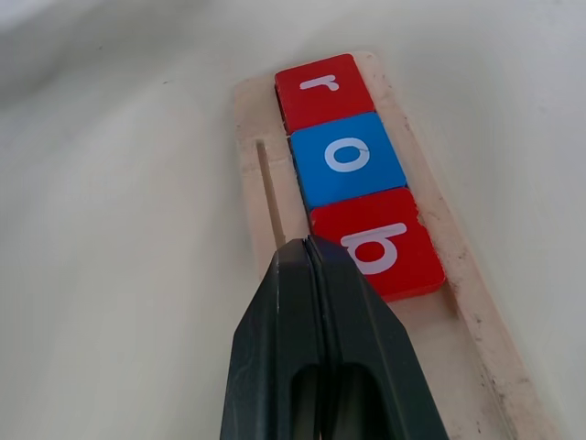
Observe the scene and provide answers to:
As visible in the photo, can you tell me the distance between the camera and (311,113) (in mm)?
128

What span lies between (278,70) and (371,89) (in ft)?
0.15

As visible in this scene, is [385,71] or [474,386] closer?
[474,386]

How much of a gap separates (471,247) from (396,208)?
0.03 metres

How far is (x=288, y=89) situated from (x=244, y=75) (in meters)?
0.04

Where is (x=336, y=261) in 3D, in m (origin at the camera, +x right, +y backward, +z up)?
(0.011, -0.079, -0.009)

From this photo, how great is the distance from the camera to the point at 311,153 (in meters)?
0.12

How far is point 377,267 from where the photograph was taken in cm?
9.7

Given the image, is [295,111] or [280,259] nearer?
[280,259]

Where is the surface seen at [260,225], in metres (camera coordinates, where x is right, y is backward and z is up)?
(-0.009, -0.119, -0.002)

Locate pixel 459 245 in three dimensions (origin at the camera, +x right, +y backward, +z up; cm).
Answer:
(5.0, -10.4, -0.7)

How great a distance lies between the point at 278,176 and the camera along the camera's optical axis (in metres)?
0.12

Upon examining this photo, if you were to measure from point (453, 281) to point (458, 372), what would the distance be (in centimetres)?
2.3

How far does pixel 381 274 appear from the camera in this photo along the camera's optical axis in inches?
3.78

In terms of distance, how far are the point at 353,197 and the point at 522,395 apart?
65 millimetres

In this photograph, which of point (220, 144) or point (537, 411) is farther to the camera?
point (220, 144)

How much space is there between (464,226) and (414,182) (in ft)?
0.07

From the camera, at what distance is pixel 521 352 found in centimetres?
9.1

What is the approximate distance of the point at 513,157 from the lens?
0.12 meters

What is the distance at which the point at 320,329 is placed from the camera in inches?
2.44

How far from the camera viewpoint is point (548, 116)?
12.5 centimetres
